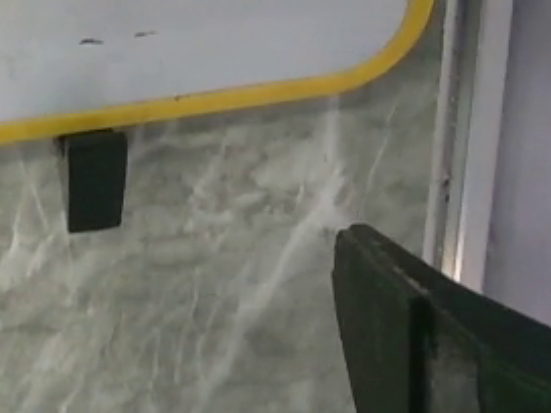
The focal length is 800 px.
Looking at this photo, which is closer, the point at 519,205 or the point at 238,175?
the point at 238,175

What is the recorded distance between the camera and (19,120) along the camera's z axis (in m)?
0.170

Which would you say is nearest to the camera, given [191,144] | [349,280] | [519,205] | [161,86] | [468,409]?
[468,409]

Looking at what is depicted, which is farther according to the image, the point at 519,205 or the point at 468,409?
the point at 519,205

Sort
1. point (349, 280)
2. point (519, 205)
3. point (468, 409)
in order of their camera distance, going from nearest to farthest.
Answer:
point (468, 409) < point (349, 280) < point (519, 205)

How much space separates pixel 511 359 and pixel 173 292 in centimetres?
14.8

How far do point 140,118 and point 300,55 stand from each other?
4.0cm

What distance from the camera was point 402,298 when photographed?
4.28 inches

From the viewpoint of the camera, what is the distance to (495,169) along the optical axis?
0.866 ft

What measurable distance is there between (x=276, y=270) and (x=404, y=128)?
0.054 m

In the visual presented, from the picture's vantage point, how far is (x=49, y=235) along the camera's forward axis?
207mm

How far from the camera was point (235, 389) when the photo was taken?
238mm

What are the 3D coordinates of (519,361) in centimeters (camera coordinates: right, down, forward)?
(2.4, 1.5, 8.5)

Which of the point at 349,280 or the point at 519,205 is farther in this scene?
the point at 519,205

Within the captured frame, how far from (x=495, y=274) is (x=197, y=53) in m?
0.159

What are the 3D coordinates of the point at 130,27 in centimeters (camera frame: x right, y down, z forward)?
(-3.0, -3.7, 16.2)

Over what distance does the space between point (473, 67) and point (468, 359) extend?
0.556 ft

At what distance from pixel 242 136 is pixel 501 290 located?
0.409 ft

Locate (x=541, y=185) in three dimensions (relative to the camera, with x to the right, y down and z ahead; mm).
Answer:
(86, -8, 273)

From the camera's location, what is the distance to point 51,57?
160mm

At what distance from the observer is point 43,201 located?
0.671ft

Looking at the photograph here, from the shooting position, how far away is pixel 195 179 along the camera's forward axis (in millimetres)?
216

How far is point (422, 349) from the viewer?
0.101m
